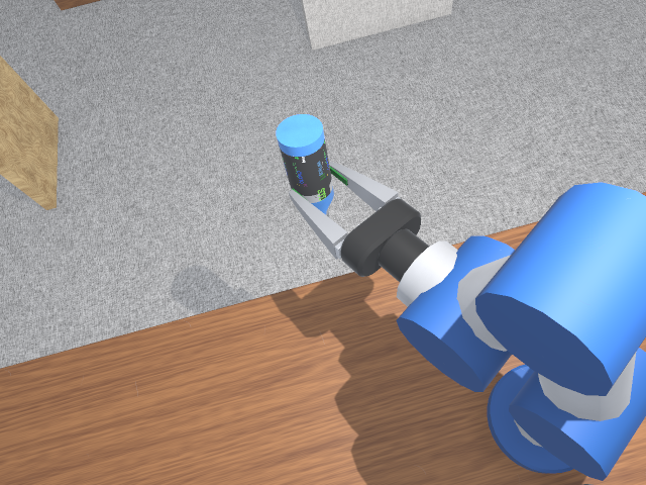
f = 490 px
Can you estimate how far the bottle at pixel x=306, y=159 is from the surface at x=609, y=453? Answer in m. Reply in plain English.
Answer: Best guess: 0.43 meters.
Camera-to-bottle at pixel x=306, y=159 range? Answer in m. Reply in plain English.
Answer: Somewhere near 0.57 meters.
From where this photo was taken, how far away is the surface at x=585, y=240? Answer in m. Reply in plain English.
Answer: I'd say 0.33 meters.
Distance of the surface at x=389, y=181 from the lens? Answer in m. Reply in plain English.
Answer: 1.76 meters, roughly.
